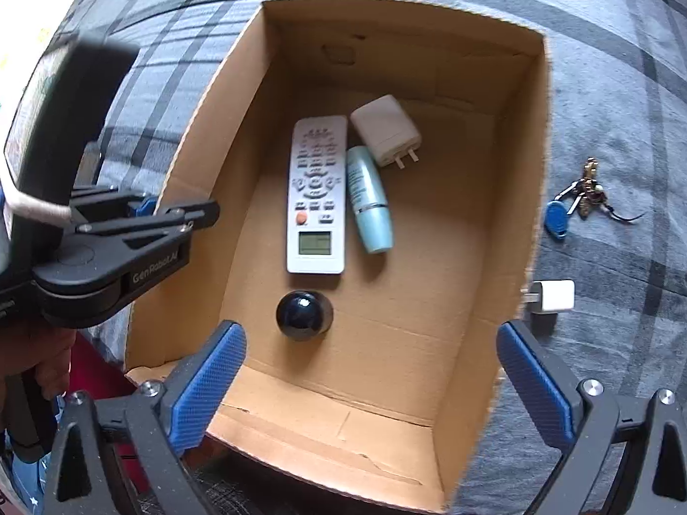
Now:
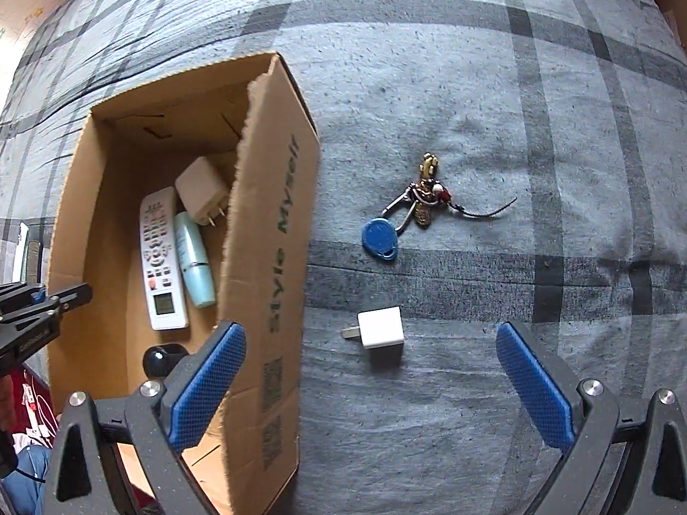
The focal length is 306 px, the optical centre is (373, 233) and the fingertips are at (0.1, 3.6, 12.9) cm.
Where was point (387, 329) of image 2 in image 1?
[562, 299]
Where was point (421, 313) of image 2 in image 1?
[576, 290]
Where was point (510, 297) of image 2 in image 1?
[632, 289]
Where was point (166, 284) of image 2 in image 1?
[324, 221]
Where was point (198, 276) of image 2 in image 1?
[378, 219]
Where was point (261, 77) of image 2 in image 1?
[545, 54]
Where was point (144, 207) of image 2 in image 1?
[301, 130]
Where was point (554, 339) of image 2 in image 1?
[651, 330]
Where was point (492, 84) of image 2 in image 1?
[633, 114]
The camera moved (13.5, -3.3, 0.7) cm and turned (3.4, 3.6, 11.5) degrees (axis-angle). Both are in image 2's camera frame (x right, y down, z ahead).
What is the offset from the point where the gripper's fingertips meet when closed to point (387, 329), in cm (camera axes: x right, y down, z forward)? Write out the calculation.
Same point in image 1: (562, 299)
Lens distortion: too large to triangulate
Depth ≈ 20.4 cm
Right of the camera ≈ 0.9 cm
Down from the camera ≈ 6.6 cm
Offset = (right, down, depth) − fingertips = (0.9, 6.6, 20.4) − (0.1, 3.6, 12.9) = (0.8, 3.0, 7.5) cm
Would the fingertips close on that exact spot? no
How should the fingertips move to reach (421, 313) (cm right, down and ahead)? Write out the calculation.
Same point in image 1: (576, 290)
Lens distortion: too large to triangulate
Depth ≈ 22.5 cm
Right of the camera ≈ 3.7 cm
Down from the camera ≈ 6.0 cm
Offset = (right, down, depth) − fingertips = (3.7, 6.0, 22.5) − (0.1, 3.6, 12.9) = (3.6, 2.4, 9.6) cm
Would the fingertips close on that exact spot? no
